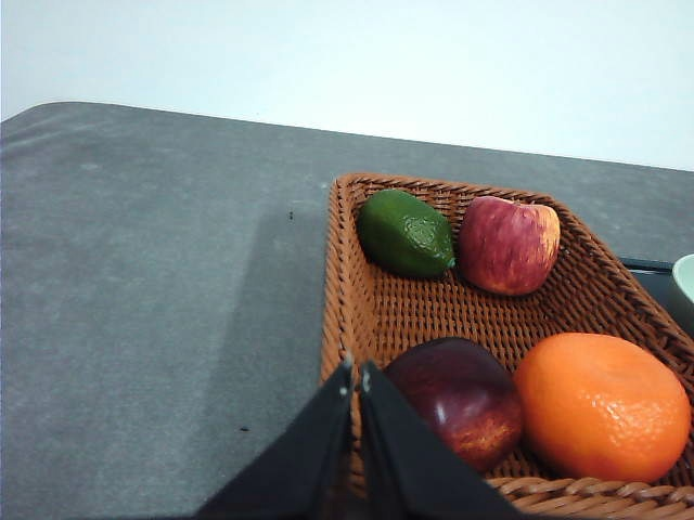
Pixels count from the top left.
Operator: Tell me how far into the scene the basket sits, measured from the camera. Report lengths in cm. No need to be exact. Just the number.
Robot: 34
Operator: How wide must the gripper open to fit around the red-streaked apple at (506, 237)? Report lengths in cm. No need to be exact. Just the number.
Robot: 7
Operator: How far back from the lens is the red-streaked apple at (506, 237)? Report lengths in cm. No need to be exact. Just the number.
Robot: 34
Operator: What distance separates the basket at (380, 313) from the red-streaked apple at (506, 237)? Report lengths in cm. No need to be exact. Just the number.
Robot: 10
